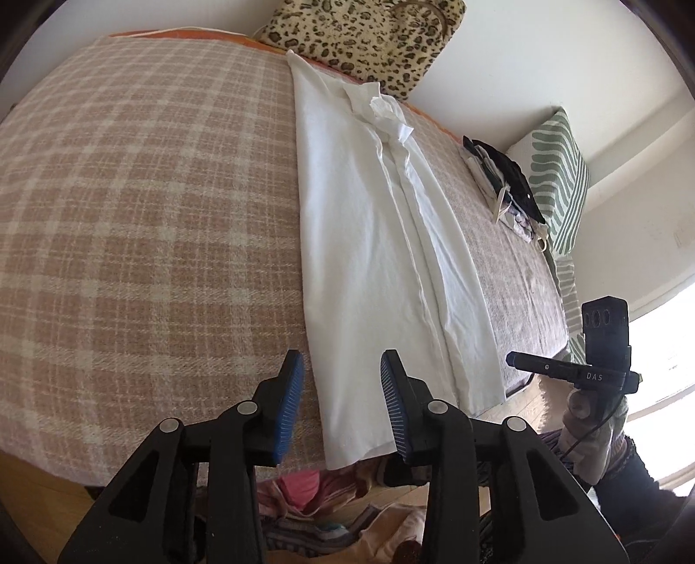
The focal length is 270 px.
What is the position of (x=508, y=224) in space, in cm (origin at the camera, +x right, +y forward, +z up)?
(35.5, 48.1, 13.5)

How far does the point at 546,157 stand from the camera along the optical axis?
644 mm

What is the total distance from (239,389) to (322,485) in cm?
45.8

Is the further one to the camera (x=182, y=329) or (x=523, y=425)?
(x=182, y=329)

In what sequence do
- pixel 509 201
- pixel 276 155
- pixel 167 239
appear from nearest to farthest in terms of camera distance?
pixel 167 239 < pixel 276 155 < pixel 509 201

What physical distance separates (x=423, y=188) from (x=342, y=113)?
144 mm

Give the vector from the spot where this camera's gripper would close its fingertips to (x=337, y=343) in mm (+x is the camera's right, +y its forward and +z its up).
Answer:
(-3, 34, 0)

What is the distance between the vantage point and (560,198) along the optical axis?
0.71m

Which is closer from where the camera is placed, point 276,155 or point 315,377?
point 315,377

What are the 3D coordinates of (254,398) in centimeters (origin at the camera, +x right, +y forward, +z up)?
(-3.0, 8.3, -3.8)

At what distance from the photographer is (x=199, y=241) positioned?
0.480ft

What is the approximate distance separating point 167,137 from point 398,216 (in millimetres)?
227

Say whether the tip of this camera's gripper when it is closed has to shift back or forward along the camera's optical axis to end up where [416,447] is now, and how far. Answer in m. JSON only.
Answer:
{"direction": "back", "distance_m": 0.067}

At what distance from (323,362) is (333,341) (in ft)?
0.05

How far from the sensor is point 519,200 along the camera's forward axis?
1.471 feet

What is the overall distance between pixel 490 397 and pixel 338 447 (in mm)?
184

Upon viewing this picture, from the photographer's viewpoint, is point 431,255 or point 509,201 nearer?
point 431,255

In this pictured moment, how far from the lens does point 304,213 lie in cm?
19.4

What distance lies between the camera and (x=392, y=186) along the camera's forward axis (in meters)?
0.27

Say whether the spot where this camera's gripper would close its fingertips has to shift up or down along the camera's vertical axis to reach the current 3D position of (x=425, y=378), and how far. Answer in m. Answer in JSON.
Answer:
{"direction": "down", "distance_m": 0.034}

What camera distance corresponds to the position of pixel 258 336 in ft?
0.48

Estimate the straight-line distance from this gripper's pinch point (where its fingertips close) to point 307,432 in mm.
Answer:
52

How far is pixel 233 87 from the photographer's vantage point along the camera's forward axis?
224 mm

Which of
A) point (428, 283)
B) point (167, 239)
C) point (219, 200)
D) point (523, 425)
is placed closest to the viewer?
point (523, 425)

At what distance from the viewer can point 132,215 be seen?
0.417 ft

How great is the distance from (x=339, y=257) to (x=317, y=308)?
0.150 feet

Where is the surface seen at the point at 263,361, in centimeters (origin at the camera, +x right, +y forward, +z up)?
(-4.4, 14.1, -4.1)
